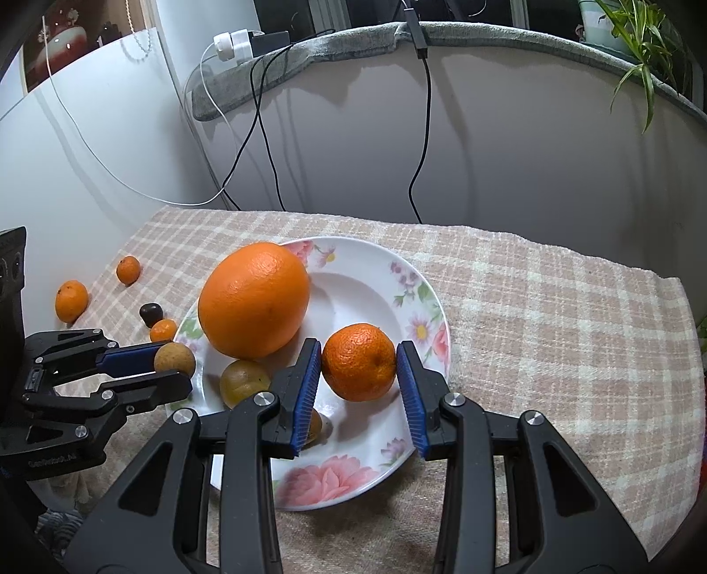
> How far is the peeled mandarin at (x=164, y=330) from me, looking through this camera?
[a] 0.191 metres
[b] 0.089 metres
a
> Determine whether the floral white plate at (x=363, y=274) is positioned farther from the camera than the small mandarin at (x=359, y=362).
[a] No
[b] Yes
b
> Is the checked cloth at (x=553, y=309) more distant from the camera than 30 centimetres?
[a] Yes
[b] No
b
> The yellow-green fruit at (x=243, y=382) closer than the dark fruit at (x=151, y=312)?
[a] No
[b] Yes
b
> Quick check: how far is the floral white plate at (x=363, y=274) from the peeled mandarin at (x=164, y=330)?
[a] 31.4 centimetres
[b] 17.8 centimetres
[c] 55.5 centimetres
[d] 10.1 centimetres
b
